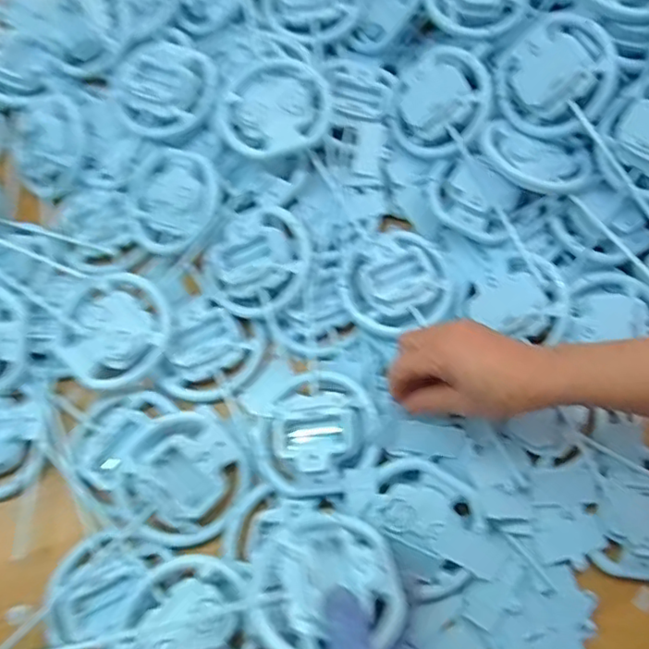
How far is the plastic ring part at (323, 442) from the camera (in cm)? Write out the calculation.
Endpoints: (315, 371), (315, 497)
Actual span ≈ 10.2 cm
Span in the image = 497 - 371 = 126 px
Focal length ≈ 600 px
Distance = focal length * actual span / span in the image = 600 * 10.2 / 126 = 48.6 cm
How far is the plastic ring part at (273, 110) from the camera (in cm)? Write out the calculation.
Endpoints: (216, 112), (332, 111)
Actual span ≈ 10.8 cm
Span in the image = sqrt((332 - 216)^2 + (112 - 111)^2) = 116 px
Distance = focal length * actual span / span in the image = 600 * 10.8 / 116 = 55.9 cm
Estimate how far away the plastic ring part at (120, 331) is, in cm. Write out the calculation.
Endpoints: (113, 274), (113, 391)
Actual span ≈ 10.3 cm
Span in the image = 391 - 274 = 117 px
Distance = focal length * actual span / span in the image = 600 * 10.3 / 117 = 52.8 cm
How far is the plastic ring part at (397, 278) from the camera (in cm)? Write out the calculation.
Endpoints: (343, 303), (443, 263)
Actual span ≈ 9.6 cm
Span in the image = sqrt((443 - 343)^2 + (303 - 263)^2) = 108 px
Distance = focal length * actual span / span in the image = 600 * 9.6 / 108 = 53.3 cm
